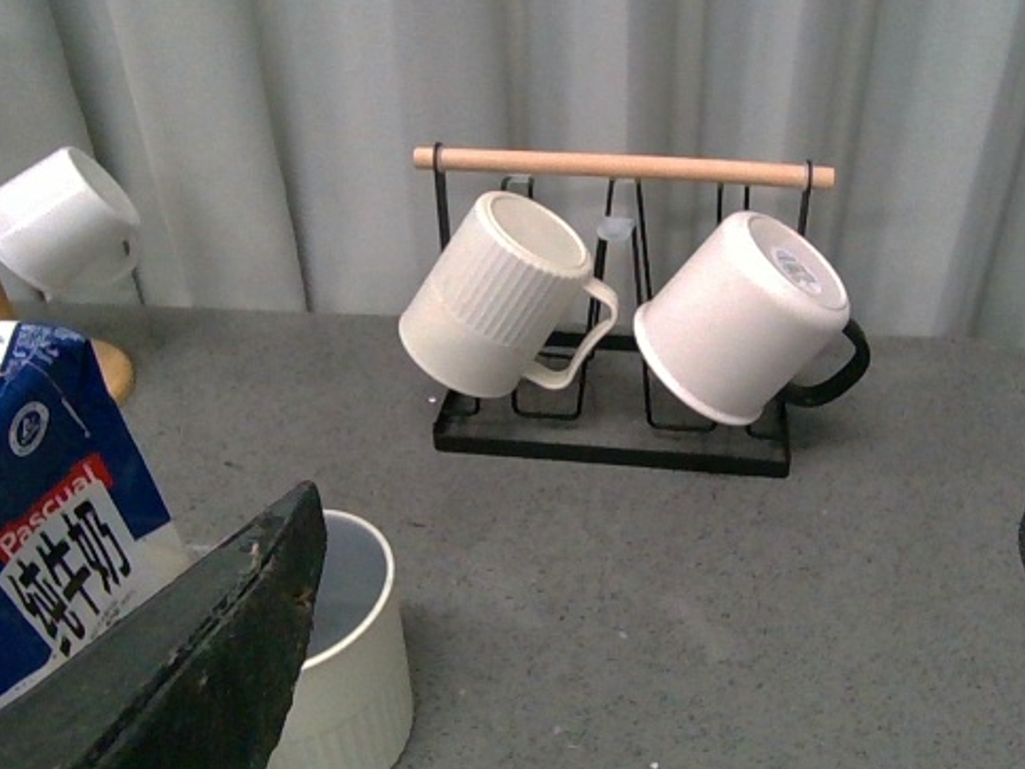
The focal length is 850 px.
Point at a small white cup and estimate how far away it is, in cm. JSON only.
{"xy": [758, 302], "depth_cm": 43.0}
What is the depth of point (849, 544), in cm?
47.2
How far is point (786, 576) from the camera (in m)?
0.45
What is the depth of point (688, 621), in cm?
42.8
